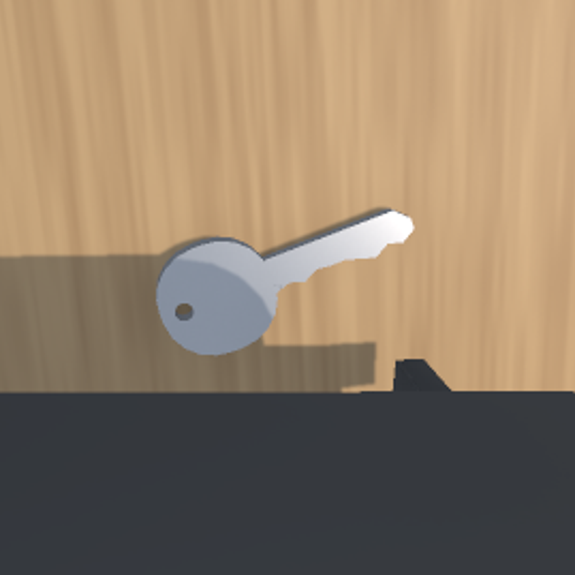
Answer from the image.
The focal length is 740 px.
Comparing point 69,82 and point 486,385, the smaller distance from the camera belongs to point 69,82.
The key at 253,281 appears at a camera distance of 0.16 m.
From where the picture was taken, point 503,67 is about 0.16 m away.
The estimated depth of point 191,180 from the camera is 0.15 m.
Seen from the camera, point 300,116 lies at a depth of 0.15 m.
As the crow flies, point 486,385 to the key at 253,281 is 0.06 m.
